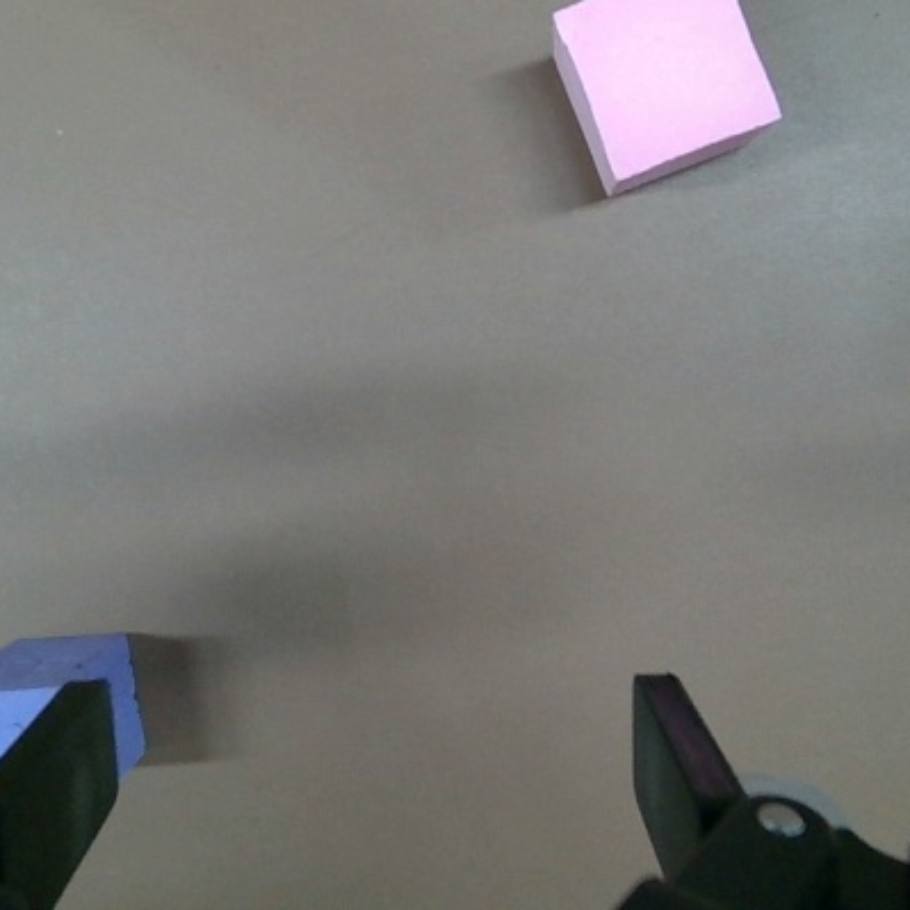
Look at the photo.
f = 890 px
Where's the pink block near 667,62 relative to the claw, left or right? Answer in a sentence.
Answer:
The pink block near 667,62 lies to the gripper's right.
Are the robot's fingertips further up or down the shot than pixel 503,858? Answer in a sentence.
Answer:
The robot's fingertips are further up in the shot.
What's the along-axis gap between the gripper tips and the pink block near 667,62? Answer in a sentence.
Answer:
The approach-axis offset between the TCP and the pink block near 667,62 is 15.4 cm.
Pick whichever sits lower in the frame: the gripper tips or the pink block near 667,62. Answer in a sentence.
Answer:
In the frame, the gripper tips appear lower than the pink block near 667,62.
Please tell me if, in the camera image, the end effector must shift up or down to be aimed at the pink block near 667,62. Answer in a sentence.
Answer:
In the camera picture, the jaws need to travel toward the pink block near 667,62 by going up.
